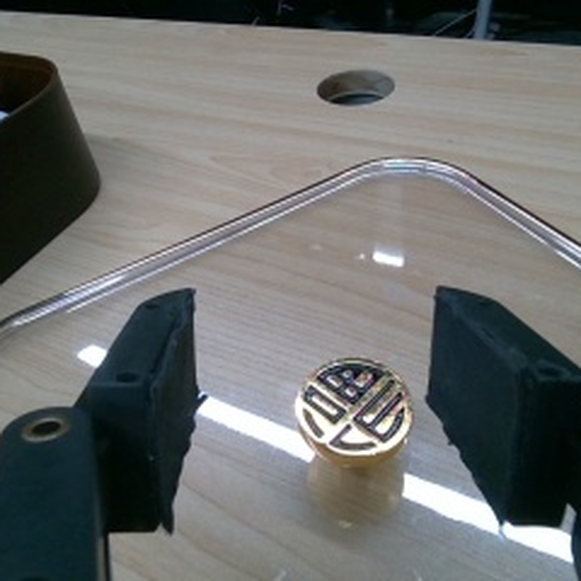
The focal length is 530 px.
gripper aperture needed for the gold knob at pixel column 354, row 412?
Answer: 3.2 cm.
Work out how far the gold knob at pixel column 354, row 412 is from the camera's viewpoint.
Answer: 14.8 cm.
